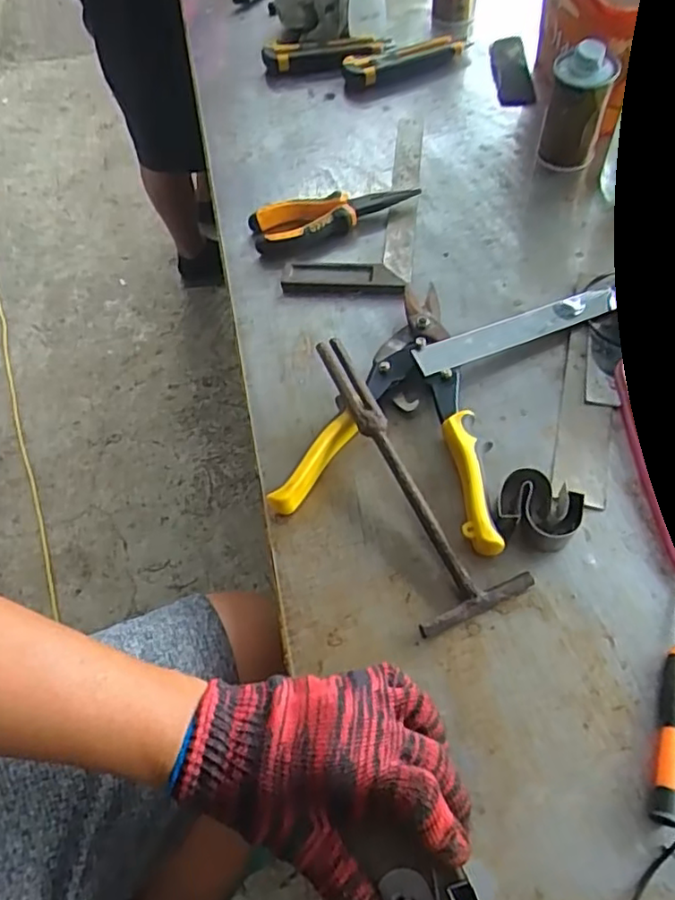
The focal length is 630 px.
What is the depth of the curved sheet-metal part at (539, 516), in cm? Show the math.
Edges: (498, 496), (581, 524)
Real size ≈ 5.8 cm
Size in pixels = sqrt((581 - 498)^2 + (524 - 496)^2) = 88 px
Depth = focal length * real size / size in pixels = 630 * 5.8 / 88 = 41.5 cm
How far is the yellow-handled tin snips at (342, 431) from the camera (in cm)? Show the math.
Edges: (407, 287), (495, 556)
Real size ≈ 21.1 cm
Size in pixels = sqrt((495 - 407)^2 + (556 - 287)^2) = 283 px
Depth = focal length * real size / size in pixels = 630 * 21.1 / 283 = 47.0 cm
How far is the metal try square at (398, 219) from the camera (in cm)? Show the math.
Edges: (421, 121), (286, 294)
Real size ≈ 21.3 cm
Size in pixels = sqrt((421 - 286)^2 + (294 - 121)^2) = 219 px
Depth = focal length * real size / size in pixels = 630 * 21.3 / 219 = 61.3 cm
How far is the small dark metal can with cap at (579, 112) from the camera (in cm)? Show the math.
Edges: (596, 39), (553, 169)
Real size ≈ 12.7 cm
Size in pixels = sqrt((596 - 553)^2 + (169 - 39)^2) = 137 px
Depth = focal length * real size / size in pixels = 630 * 12.7 / 137 = 58.4 cm
